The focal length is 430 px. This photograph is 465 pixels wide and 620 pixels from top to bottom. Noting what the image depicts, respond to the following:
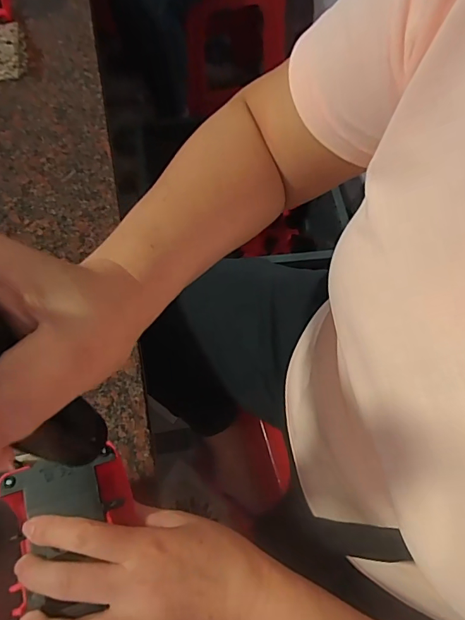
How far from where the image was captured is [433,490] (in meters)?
0.198

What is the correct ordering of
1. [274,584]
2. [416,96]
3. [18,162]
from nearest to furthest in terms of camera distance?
[416,96], [274,584], [18,162]

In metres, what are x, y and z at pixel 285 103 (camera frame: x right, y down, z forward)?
(0.034, -0.136, 0.294)

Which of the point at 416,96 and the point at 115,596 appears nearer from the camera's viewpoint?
the point at 416,96

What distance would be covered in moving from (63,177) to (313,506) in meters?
0.461

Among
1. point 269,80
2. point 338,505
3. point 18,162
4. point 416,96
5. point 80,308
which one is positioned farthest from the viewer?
point 18,162

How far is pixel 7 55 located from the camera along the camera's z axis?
0.634 meters

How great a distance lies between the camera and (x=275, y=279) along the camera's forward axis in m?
0.568

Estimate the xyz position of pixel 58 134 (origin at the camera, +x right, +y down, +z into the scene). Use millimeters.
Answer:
(-228, -227, 561)

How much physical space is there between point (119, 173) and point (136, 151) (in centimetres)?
10.5

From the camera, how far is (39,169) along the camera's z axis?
1.742 feet

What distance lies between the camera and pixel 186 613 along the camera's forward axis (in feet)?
0.780

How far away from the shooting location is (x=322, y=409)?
0.352 m

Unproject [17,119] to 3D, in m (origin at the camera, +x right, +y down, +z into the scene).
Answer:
(-0.288, -0.252, 0.571)

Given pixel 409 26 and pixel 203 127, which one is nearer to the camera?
pixel 409 26

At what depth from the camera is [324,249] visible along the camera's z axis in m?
0.897

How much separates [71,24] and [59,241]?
1.367ft

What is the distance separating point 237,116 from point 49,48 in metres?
0.523

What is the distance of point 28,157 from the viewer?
53.8 cm

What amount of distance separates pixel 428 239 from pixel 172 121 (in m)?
0.984

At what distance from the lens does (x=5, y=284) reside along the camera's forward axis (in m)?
0.130

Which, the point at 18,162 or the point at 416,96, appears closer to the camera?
the point at 416,96

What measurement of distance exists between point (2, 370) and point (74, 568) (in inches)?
7.20
